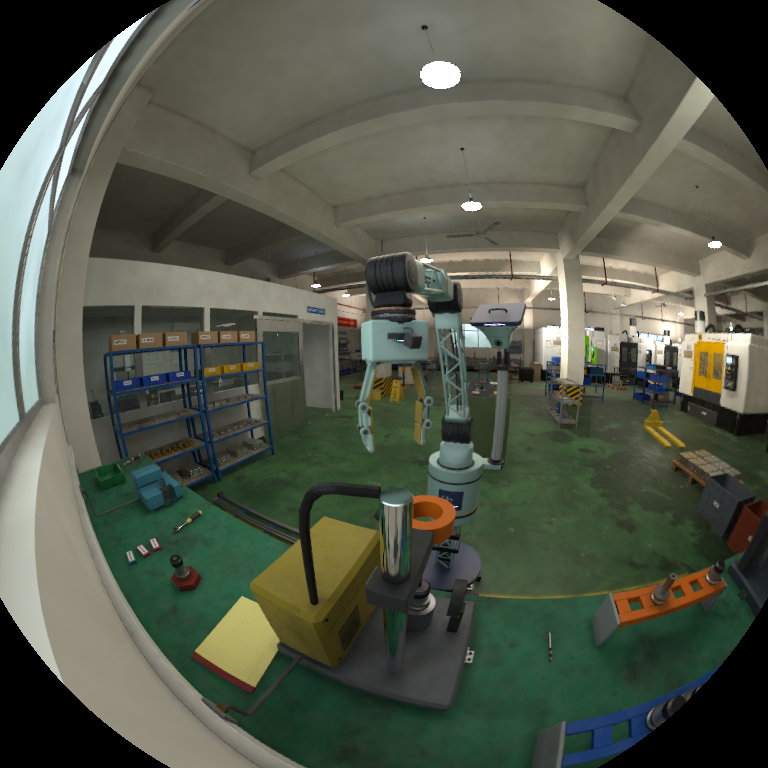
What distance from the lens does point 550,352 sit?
34.698 ft

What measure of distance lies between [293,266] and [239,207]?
4513mm

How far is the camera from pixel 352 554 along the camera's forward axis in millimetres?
502

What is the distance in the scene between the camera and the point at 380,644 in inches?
17.29

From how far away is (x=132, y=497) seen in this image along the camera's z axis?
0.945 meters

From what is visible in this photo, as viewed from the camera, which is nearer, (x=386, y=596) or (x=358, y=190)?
(x=386, y=596)

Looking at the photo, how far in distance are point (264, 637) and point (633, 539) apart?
2806mm

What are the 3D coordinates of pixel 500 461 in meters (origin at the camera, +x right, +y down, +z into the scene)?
(0.596, 0.396, 1.226)

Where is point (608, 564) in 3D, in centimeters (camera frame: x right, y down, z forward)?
(177.2, 142.5, 119.2)

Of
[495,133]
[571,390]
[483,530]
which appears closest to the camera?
[483,530]

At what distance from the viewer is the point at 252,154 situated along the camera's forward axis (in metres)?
2.825

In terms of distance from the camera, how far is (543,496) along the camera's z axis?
238.7 centimetres

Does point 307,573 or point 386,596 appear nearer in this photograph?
point 386,596

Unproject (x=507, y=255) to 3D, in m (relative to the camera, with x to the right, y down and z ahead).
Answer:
(4.595, -4.781, 8.318)

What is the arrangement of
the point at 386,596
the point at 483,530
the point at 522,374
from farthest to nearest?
the point at 522,374, the point at 483,530, the point at 386,596

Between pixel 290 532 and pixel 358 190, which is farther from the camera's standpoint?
pixel 358 190

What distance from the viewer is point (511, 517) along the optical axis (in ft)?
7.021

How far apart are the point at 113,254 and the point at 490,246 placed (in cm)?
1019.2

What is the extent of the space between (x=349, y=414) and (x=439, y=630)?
5880mm

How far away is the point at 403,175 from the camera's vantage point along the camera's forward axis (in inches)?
159.29

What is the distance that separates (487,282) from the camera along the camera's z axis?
38.796 feet

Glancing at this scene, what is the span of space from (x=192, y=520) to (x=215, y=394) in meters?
2.956

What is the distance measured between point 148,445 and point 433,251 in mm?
8155
